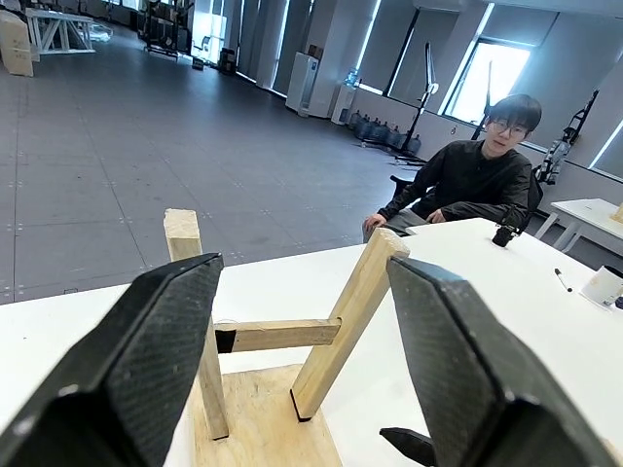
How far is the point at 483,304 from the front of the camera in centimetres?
6.4

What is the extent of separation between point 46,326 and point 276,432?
29.8 centimetres

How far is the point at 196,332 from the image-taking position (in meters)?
0.081

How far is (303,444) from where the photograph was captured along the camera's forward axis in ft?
0.936

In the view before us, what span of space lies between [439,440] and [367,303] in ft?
0.489

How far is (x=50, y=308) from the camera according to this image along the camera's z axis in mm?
366

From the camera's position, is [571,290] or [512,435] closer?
[512,435]

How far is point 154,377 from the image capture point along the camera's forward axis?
60 millimetres

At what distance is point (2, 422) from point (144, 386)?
1.139 ft

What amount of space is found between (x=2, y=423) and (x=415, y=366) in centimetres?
37.9

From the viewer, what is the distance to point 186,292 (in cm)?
7.5

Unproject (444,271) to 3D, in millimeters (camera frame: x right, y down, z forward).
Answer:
(35, 6, 78)

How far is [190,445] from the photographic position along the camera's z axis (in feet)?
0.901

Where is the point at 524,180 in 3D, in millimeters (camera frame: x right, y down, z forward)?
(887, -285, 1231)

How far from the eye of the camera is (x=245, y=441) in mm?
273

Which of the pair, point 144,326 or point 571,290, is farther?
point 571,290

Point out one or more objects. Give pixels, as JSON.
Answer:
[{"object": "crossbar", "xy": [283, 334]}]
